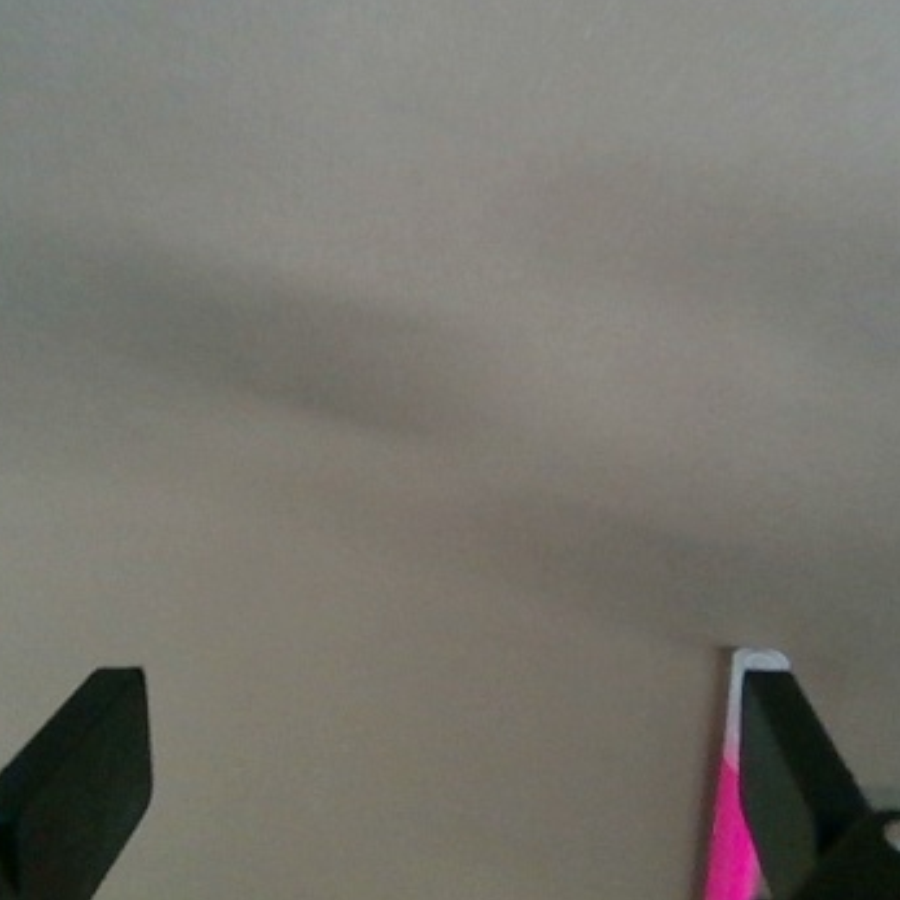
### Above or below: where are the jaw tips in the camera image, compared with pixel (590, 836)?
above

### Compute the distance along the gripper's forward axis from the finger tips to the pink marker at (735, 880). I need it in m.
about 0.142 metres

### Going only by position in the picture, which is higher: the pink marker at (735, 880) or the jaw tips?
the jaw tips

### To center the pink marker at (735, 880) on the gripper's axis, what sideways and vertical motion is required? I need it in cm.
right: 8.2 centimetres, then down: 11.8 centimetres

